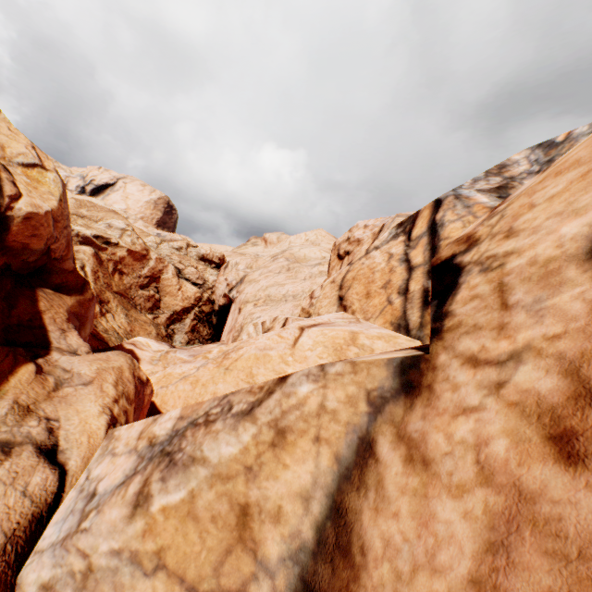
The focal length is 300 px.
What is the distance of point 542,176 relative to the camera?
4.49 m

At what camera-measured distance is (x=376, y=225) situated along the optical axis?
62.9 ft

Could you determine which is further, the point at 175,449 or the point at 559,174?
the point at 175,449

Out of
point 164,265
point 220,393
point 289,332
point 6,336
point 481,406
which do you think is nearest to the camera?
point 481,406

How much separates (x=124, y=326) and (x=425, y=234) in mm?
20634

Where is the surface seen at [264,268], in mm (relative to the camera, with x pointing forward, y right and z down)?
(24953, -2690, -2300)

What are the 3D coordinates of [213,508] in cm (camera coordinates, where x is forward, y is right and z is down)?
(403, -113, 289)

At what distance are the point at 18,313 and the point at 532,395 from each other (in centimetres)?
1047

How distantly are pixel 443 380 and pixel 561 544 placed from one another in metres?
1.69

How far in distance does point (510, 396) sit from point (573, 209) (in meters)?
2.23

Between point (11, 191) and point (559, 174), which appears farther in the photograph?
point (11, 191)

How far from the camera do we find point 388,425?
3.67 meters

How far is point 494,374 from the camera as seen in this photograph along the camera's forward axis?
2793 millimetres

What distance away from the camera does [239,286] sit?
2512 centimetres

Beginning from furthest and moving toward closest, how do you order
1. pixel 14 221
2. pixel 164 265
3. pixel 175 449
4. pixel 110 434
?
pixel 164 265 → pixel 14 221 → pixel 110 434 → pixel 175 449

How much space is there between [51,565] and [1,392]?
3292 mm

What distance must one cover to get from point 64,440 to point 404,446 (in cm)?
628

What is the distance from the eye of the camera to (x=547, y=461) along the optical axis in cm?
201

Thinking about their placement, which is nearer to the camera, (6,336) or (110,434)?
(110,434)

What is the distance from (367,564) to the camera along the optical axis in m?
2.84

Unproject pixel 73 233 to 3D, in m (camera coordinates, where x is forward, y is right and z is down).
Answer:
(19.52, -14.67, -4.12)

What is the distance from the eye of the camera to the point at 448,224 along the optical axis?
1091 cm

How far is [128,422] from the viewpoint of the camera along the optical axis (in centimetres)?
741
